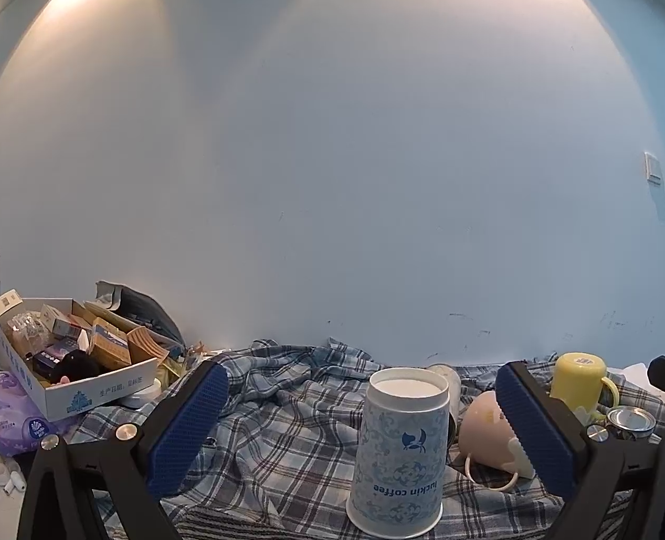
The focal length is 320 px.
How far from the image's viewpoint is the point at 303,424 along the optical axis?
0.391m

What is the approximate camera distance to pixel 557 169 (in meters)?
0.585

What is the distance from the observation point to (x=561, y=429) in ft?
0.201

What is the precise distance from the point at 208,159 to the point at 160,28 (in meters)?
0.461

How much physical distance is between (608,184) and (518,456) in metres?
0.756

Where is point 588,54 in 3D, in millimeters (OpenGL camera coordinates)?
(727, 640, -555)

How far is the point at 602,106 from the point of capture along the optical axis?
1.862ft

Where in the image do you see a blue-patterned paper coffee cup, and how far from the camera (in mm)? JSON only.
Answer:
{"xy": [398, 456], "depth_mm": 194}

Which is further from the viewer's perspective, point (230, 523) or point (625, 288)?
point (625, 288)

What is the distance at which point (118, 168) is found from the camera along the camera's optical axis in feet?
1.980

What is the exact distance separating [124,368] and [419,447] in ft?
1.061

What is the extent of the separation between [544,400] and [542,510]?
0.777ft

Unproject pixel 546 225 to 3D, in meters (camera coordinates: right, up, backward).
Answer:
(0.468, 0.100, -0.595)

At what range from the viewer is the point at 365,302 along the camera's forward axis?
2.010 ft

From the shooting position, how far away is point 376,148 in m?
0.592

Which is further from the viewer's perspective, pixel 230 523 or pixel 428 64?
pixel 428 64

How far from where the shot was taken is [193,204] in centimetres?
60.6
